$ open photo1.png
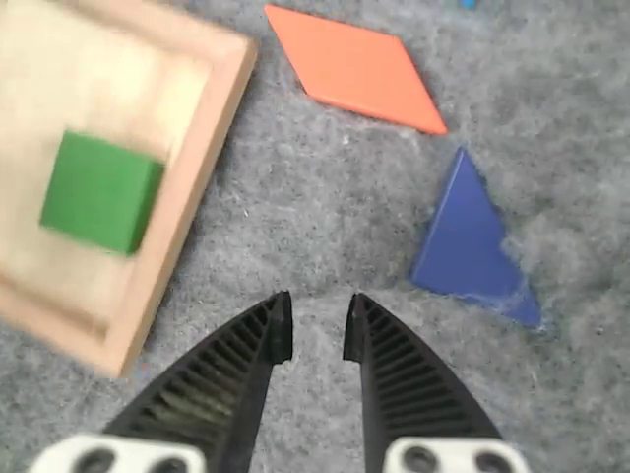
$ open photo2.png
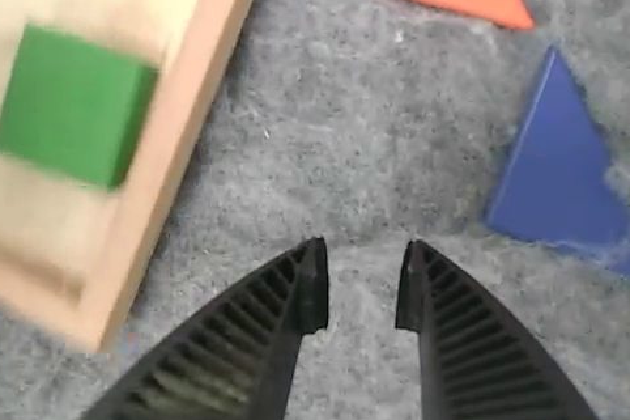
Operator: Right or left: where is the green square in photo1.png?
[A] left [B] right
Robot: [A]
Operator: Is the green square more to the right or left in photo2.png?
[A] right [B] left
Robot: [B]
